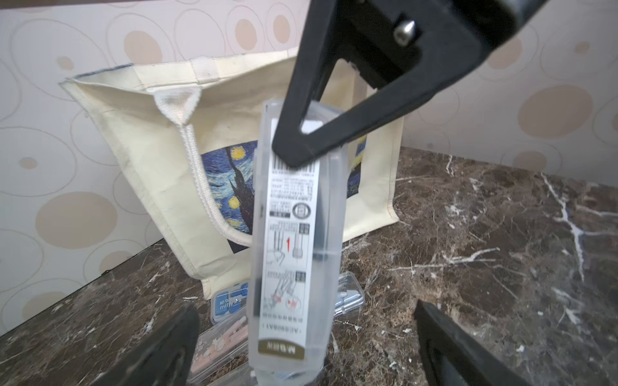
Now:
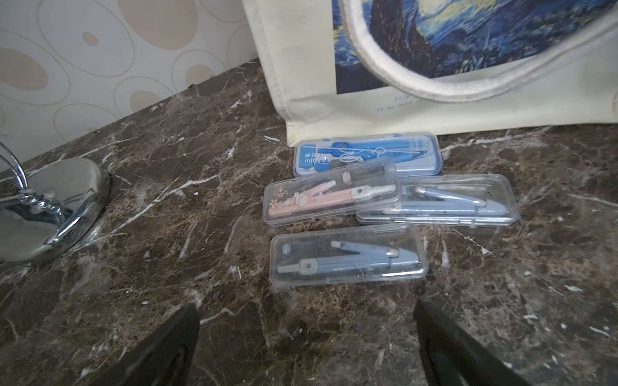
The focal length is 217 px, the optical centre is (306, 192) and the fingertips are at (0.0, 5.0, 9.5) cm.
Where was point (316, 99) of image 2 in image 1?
[221, 259]
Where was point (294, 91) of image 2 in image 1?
[202, 260]
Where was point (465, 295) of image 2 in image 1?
[353, 369]
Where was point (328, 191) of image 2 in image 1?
[240, 327]
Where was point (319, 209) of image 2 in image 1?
[236, 345]
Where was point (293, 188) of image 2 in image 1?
[211, 337]
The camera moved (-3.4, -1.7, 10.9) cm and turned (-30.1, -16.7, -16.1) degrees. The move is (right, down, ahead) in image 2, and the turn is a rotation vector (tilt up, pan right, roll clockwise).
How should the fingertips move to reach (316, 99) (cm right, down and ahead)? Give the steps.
In image 1: (221, 259)
Lens distortion: small, but non-square pixels can throw off triangulation
Estimated depth ≈ 22.0 cm
Right of the camera ≈ 1.0 cm
Down from the camera ≈ -8.9 cm
From the fingertips = (right, down, depth) − fingertips = (1.0, -8.9, 22.0) − (0.0, 5.0, 9.5) = (1.0, -13.9, 12.5) cm
Between the fingers? no
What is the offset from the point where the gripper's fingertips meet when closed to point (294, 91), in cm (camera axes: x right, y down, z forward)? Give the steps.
In image 1: (202, 260)
Lens distortion: small, but non-square pixels can throw off triangulation
Estimated depth ≈ 21.2 cm
Right of the camera ≈ -1.2 cm
Down from the camera ≈ -9.2 cm
From the fingertips = (right, down, depth) − fingertips = (-1.2, -9.2, 21.2) − (0.0, 5.0, 9.5) = (-1.2, -14.2, 11.7) cm
Between the fingers? no
